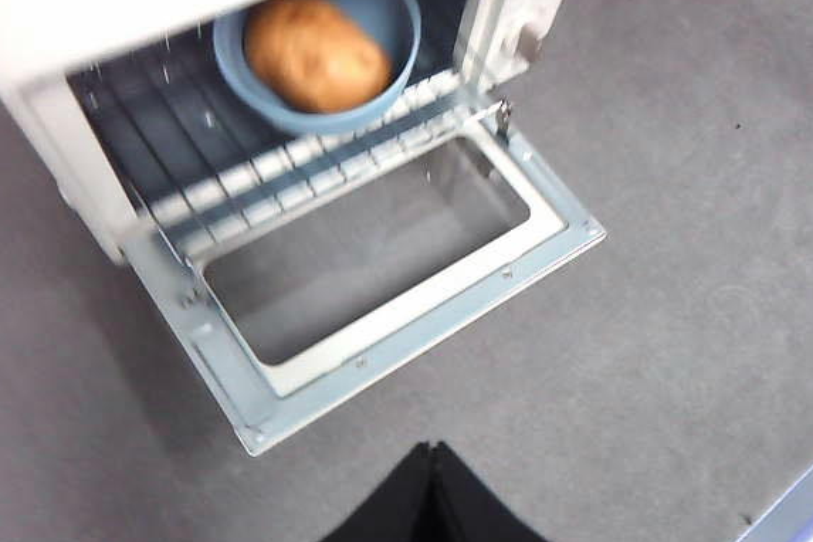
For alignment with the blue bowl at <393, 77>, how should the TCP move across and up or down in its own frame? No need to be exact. left by 1 inch; up by 3 inches
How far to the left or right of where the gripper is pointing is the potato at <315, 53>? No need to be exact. left by 3 inches
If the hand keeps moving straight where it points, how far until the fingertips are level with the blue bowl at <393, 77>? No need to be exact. approximately 13 inches
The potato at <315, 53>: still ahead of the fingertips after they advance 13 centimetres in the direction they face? yes
